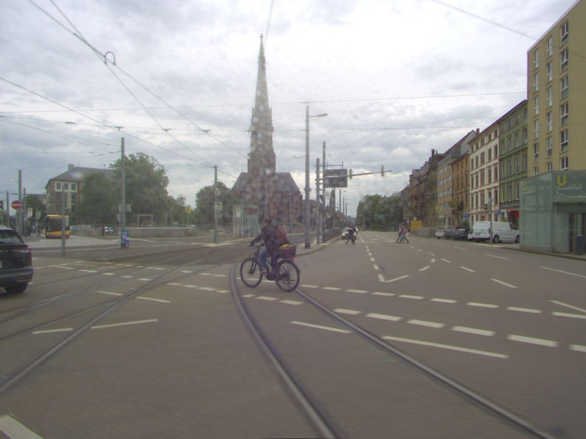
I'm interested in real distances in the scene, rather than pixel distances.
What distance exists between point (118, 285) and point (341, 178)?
2351 cm

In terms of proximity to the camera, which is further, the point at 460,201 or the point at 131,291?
the point at 460,201

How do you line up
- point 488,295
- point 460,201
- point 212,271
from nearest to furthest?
1. point 488,295
2. point 212,271
3. point 460,201

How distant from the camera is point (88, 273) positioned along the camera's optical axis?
11862mm

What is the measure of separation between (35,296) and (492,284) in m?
10.8

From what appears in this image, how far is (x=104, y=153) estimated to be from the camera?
27.0 meters

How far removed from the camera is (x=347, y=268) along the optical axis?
42.5ft

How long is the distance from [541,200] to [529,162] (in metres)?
29.9

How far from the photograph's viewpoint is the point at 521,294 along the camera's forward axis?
762 cm

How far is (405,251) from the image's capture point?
20.0 m

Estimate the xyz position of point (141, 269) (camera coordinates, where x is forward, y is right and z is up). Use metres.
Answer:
(12.88, -5.41, -1.72)

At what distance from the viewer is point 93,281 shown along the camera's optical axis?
33.3ft

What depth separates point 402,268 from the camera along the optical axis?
500 inches

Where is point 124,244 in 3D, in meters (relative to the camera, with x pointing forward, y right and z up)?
(26.22, -12.20, -1.77)

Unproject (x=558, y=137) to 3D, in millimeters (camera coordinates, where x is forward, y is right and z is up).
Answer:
(38408, 28531, 8502)

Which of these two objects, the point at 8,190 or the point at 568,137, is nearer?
the point at 8,190

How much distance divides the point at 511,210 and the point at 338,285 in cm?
5011

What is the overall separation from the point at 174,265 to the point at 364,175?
19.6 metres

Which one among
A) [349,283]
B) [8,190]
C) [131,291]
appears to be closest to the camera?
[131,291]

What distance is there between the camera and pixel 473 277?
34.0 feet

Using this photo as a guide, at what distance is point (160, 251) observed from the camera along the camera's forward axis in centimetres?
2114

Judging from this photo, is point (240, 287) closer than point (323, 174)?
Yes

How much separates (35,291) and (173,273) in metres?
3.95
